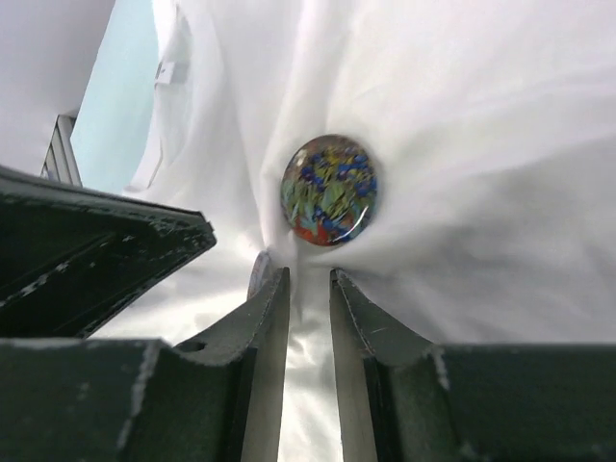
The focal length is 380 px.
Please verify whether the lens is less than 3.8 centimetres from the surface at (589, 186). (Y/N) N.
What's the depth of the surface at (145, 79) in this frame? 25.5 centimetres.
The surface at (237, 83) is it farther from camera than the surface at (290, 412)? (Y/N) Y.
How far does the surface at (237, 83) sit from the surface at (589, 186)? 14.3 centimetres.
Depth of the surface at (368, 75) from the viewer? 12.5 centimetres.
